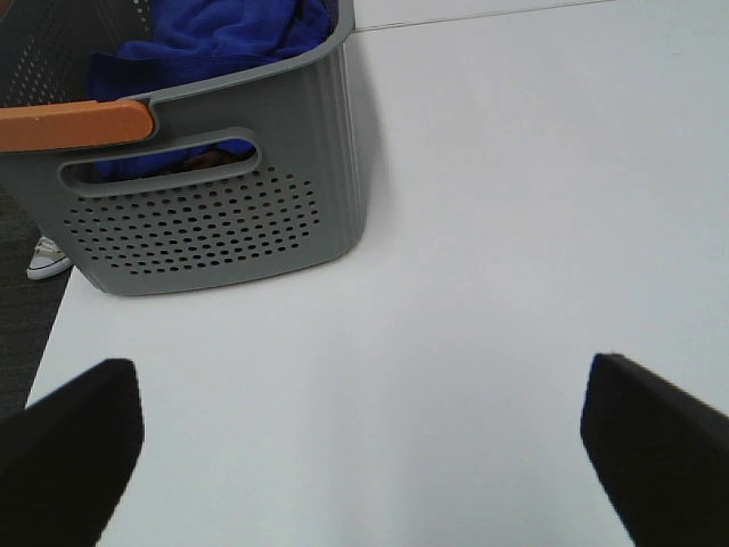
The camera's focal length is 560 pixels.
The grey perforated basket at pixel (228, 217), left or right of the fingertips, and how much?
8.9 cm to the left, approximately.

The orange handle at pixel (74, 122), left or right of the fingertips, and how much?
15.1 cm to the left, approximately.

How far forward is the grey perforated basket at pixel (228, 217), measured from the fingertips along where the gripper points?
27.1 cm in the pointing direction.

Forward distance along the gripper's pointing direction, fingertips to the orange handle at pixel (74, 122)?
Around 20.9 cm forward.

